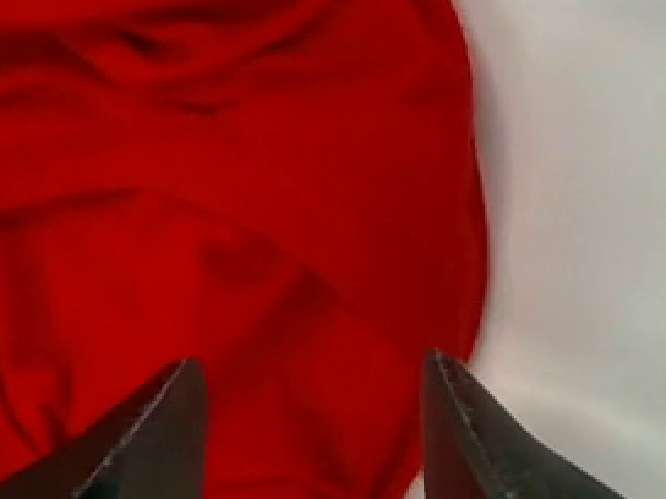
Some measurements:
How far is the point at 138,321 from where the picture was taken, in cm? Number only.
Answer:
26.6
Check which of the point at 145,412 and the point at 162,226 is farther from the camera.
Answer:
point at 162,226
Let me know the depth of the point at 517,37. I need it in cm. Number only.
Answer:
20.8
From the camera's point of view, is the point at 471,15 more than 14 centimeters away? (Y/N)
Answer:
Y
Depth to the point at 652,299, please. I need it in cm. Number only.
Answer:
19.5
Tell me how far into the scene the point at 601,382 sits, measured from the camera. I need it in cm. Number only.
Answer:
20.2
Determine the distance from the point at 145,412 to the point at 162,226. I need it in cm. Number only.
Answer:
14.7
